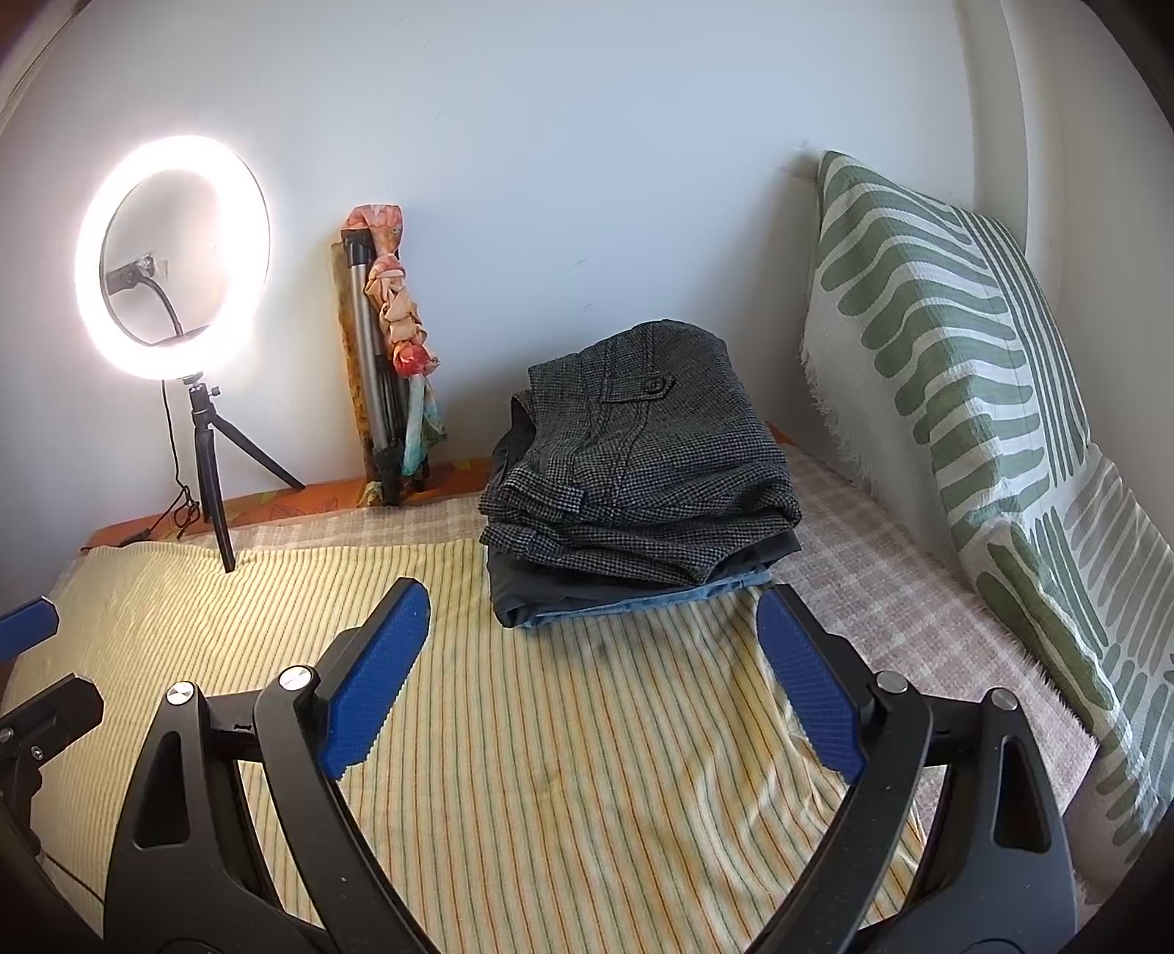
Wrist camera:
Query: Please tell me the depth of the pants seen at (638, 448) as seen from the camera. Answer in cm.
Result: 30.4
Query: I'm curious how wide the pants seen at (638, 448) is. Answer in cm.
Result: 20.2
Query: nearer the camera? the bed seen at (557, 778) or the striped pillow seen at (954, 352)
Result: bed
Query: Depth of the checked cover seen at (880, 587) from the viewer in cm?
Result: 33.2
